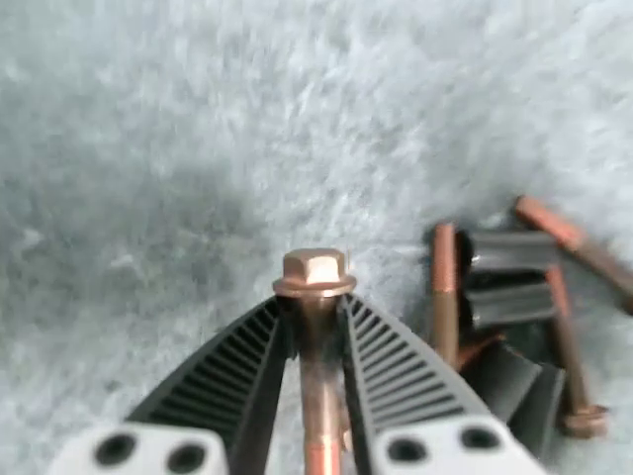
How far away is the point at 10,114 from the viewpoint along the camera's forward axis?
160 millimetres

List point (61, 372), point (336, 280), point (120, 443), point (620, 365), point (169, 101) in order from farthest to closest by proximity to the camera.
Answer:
point (620, 365) → point (169, 101) → point (61, 372) → point (336, 280) → point (120, 443)

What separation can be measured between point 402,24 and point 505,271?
11.5 centimetres

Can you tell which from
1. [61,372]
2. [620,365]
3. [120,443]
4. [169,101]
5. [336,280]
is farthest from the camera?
[620,365]

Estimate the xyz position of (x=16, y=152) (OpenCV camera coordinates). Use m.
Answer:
(-0.106, -0.030, 0.158)

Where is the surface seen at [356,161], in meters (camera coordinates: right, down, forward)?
(0.017, -0.031, 0.183)

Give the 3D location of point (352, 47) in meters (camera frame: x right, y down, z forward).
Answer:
(0.016, -0.080, 0.190)

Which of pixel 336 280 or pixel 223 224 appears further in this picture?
pixel 223 224

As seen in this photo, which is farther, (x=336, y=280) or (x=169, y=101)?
(x=169, y=101)

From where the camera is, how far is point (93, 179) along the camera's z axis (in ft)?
0.531

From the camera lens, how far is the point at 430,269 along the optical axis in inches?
7.17

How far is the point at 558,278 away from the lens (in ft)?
0.598

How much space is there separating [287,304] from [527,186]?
5.10 inches

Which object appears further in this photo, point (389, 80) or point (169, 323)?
point (389, 80)

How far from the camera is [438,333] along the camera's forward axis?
6.44 inches

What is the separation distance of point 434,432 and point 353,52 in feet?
0.523

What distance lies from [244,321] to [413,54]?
14.2 cm

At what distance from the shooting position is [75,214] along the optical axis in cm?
15.9

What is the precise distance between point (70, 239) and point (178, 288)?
4.1 cm

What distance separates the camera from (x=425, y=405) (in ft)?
0.286

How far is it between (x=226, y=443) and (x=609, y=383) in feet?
0.593

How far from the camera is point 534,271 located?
0.178m

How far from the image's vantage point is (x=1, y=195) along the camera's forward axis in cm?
15.5
